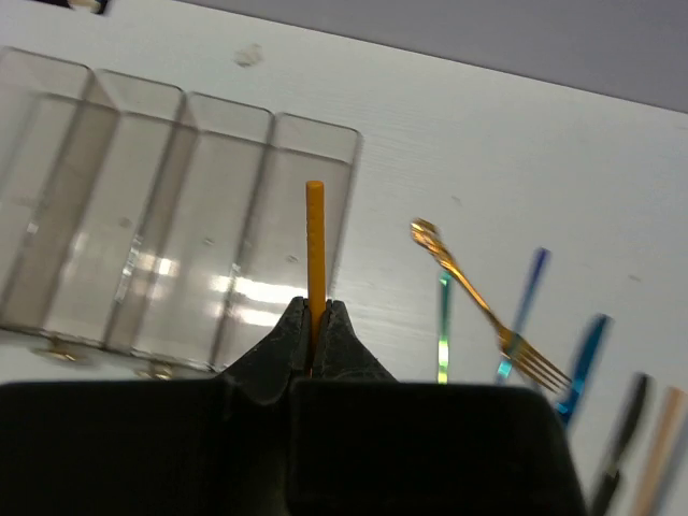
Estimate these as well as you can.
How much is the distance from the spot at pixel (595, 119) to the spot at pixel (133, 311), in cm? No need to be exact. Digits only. 55
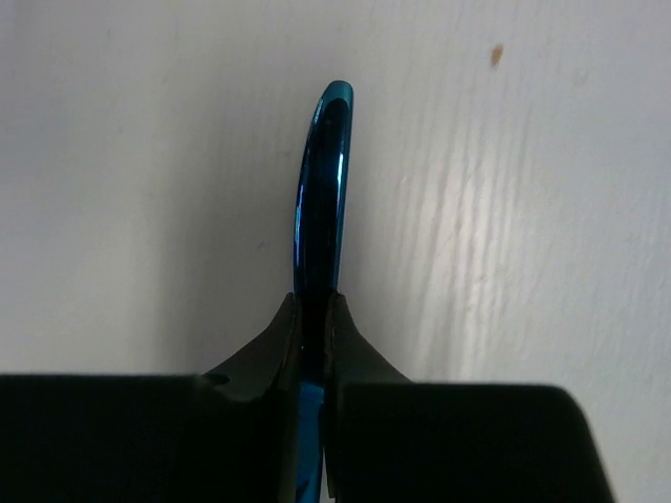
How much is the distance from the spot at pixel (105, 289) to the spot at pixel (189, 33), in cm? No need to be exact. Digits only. 10
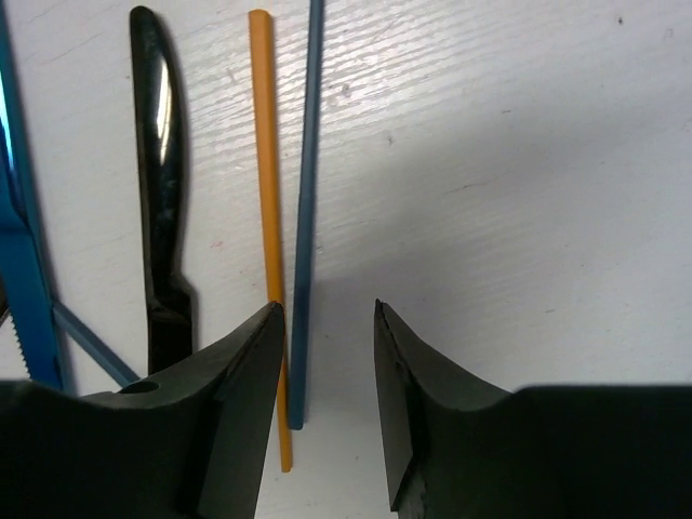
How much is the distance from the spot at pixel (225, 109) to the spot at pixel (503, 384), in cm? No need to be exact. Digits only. 15
